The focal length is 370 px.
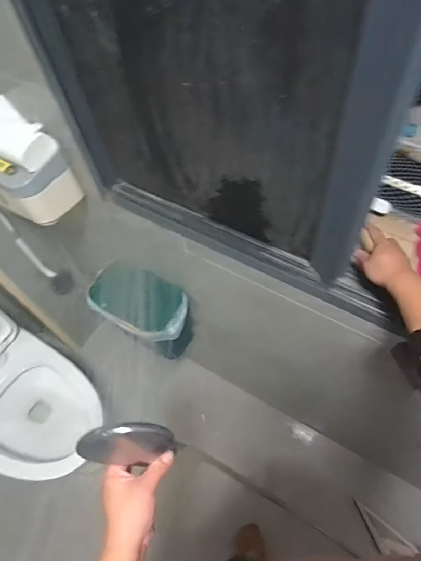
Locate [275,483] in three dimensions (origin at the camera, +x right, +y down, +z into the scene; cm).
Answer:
(26.7, 83.2, 143.3)

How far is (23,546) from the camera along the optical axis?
1.358 m

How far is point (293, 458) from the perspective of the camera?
1438 mm

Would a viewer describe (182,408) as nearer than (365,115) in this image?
No

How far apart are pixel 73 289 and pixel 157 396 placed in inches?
21.95

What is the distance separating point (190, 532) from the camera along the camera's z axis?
1.338 meters

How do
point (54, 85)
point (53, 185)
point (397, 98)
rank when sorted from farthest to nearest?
point (53, 185) → point (54, 85) → point (397, 98)

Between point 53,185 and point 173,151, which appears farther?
point 53,185

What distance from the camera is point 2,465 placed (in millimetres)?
1199

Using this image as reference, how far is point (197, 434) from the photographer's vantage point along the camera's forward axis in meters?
1.539

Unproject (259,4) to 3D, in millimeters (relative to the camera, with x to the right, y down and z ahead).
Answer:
(52, -281, 392)

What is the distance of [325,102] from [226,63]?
0.133 m

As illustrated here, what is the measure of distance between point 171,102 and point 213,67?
0.103 meters

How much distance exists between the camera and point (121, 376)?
1601mm

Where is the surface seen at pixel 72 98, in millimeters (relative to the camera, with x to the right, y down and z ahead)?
(-237, -315, 692)

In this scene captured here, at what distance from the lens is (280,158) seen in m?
0.515

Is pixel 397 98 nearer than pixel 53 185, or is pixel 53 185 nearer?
pixel 397 98

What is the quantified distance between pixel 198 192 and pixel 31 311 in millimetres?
1068

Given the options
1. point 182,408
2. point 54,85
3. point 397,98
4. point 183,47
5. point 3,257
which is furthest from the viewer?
point 182,408

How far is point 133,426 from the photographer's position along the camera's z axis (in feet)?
1.303

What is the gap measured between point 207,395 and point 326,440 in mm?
527

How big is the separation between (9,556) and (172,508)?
23.17 inches

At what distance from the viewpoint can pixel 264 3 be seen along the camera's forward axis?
38.7 centimetres
